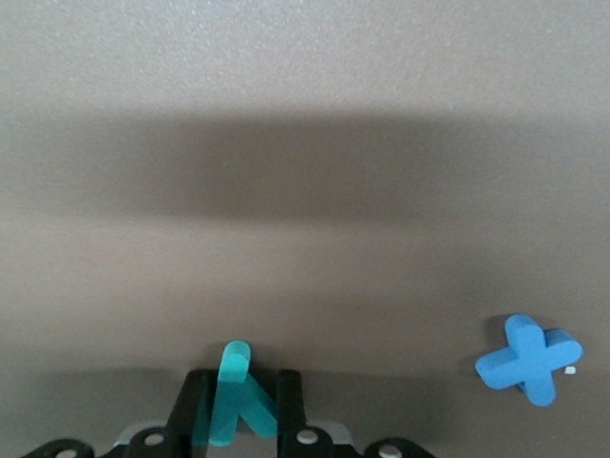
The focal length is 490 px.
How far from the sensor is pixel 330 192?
0.448ft

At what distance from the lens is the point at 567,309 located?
152 mm

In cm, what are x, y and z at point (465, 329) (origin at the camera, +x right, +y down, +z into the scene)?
(4.8, 3.0, 15.2)

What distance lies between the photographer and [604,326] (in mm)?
154

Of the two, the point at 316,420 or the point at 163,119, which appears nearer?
the point at 163,119

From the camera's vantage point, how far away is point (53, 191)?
0.13m

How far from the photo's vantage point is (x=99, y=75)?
0.12m

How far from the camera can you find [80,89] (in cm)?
12.4

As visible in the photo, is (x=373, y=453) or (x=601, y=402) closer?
(x=373, y=453)

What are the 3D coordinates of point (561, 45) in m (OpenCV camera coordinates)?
(0.066, -0.047, 0.128)

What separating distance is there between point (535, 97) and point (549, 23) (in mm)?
18

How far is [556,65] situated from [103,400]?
165 mm

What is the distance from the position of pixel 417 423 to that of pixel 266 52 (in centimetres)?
12.4

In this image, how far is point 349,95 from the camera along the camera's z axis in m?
0.13

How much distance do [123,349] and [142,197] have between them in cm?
4.9

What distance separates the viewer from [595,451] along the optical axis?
0.17 meters

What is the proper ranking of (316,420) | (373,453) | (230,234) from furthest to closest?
(316,420), (230,234), (373,453)

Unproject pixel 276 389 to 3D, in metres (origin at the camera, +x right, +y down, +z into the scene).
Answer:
(-0.009, 0.051, 0.155)

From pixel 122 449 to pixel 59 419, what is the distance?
1.81 inches

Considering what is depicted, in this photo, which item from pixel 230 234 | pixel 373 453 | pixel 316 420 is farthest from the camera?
pixel 316 420

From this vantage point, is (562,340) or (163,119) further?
(562,340)

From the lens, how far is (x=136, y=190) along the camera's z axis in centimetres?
13.3

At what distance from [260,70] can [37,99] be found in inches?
2.38
